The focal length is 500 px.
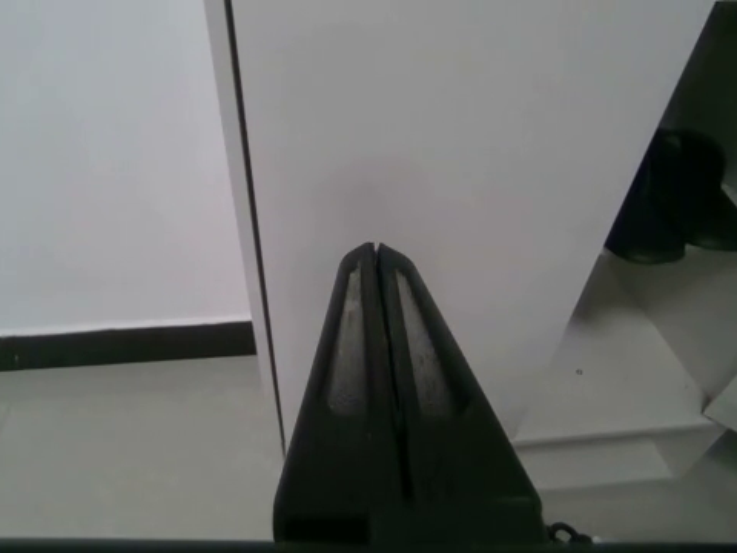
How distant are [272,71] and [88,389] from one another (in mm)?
570

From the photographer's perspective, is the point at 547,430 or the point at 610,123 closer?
the point at 610,123

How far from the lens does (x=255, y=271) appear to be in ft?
0.892

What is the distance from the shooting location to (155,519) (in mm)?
515

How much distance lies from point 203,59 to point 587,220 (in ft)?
1.112

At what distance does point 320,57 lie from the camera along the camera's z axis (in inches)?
8.16

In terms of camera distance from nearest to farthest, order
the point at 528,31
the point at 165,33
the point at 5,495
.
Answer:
the point at 528,31, the point at 165,33, the point at 5,495

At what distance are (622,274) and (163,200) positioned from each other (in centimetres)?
54.9

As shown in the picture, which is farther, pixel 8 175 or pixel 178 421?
pixel 178 421

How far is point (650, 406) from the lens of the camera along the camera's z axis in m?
0.516

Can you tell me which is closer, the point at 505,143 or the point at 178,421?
the point at 505,143

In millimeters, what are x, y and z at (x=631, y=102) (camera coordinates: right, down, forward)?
(126, -84, 252)

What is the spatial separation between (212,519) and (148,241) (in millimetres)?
308

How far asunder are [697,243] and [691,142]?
12.0 centimetres

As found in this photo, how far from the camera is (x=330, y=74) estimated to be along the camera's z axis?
213 millimetres

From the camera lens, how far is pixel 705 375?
0.523 metres

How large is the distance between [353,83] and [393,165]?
0.151 ft

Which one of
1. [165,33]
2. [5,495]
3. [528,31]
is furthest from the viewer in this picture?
[5,495]

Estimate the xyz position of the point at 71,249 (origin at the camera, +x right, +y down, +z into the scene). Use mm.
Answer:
(-330, -30, 535)

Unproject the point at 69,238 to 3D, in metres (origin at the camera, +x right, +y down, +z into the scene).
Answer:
(-0.326, -0.041, 0.526)

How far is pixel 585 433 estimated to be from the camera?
49.1 centimetres

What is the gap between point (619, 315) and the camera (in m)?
0.603

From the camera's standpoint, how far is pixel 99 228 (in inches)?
20.59
